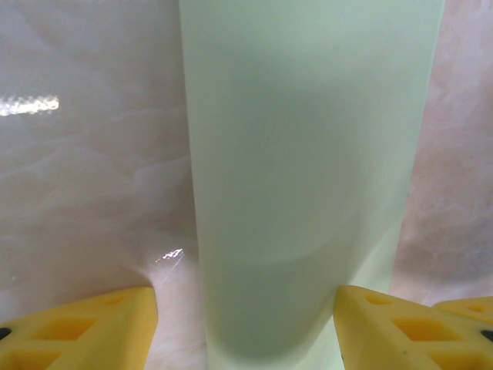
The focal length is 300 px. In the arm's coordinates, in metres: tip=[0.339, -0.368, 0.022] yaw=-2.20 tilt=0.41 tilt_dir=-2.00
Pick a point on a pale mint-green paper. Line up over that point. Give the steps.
Pale mint-green paper: at (306, 89)
Spot straight below the gripper: (239, 290)
Offset right in the image ≈ 0.020 m
Offset up in the image ≈ 0.061 m
Image right, in the arm's axes = (cos(yaw), sin(yaw)) = (cos(-2.20), sin(-2.20)) = (-0.589, -0.808)
Image up, in the arm's axes = (-sin(yaw), cos(yaw)) = (0.808, -0.589)
Move = offset right · image right + offset up · image up = 0.020 · (-0.589, -0.808) + 0.061 · (0.808, -0.589) = (0.038, -0.052) m
Goal = tip + move = (0.339, -0.368) + (0.038, -0.052) = (0.377, -0.420) m
Length of the move = √(0.038² + (-0.052)²) = 0.064 m
Lined up before moving (within 0.02 m)? 0.064 ≥ 0.02, so no
